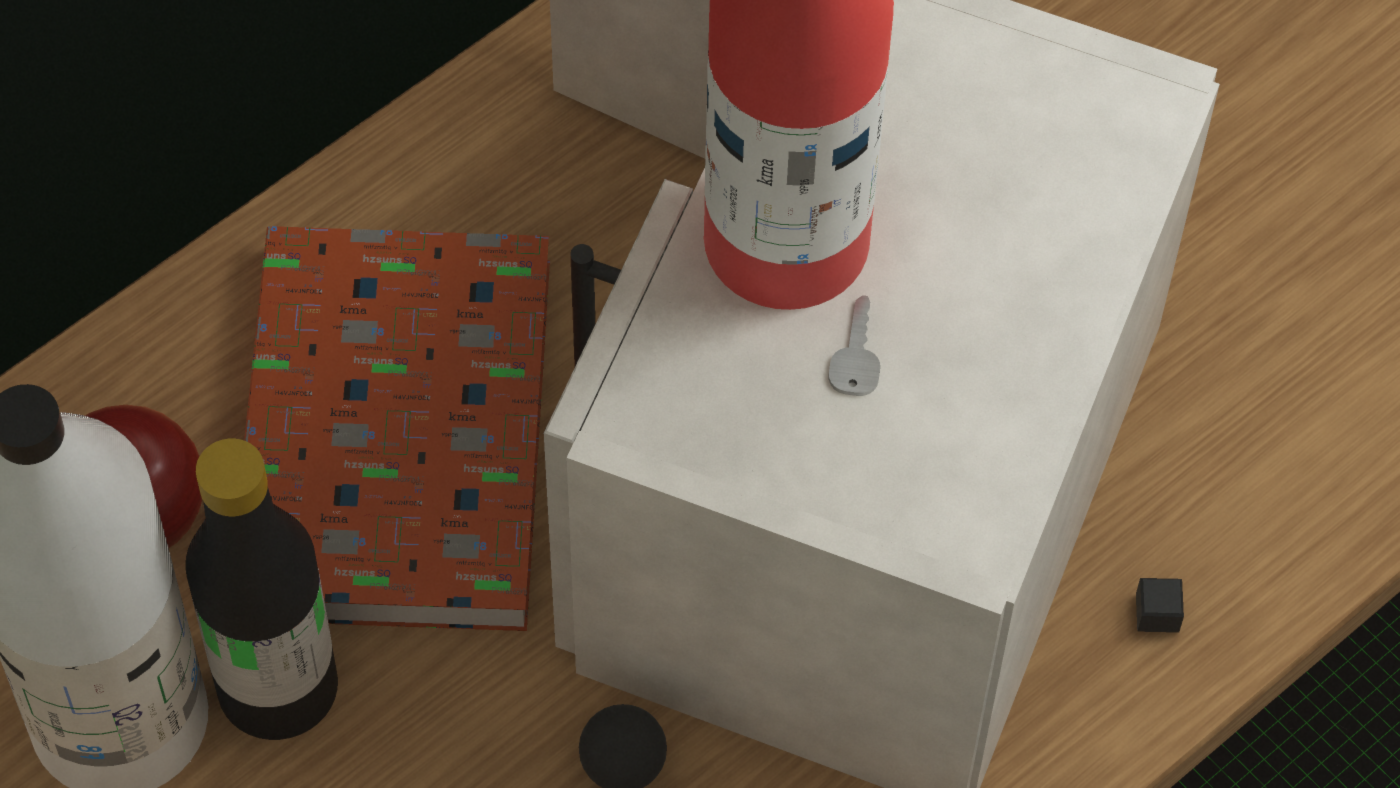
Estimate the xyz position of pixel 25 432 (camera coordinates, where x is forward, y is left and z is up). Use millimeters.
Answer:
(1512, 281, -16)

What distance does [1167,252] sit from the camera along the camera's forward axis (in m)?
1.755

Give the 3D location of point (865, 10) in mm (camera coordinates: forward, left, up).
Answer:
(1469, -67, 155)

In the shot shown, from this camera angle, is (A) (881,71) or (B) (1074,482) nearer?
(A) (881,71)

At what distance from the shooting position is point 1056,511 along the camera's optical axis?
1.627 metres

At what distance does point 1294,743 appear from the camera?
8.343 feet

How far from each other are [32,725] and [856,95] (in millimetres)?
523

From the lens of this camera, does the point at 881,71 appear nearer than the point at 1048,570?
Yes

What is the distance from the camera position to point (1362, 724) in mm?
2550

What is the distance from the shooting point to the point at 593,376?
1.621 meters

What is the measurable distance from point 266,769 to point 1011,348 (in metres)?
0.432

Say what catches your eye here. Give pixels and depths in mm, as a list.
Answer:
- ball [622, 747]: 1739 mm
- key [856, 358]: 1623 mm

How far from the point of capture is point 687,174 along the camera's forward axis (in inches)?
76.51

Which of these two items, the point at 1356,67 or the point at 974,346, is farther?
the point at 1356,67

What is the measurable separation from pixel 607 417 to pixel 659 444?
27mm

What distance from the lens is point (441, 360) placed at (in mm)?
1858

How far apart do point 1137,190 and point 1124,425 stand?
9.08 inches

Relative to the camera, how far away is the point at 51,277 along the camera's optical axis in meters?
2.379
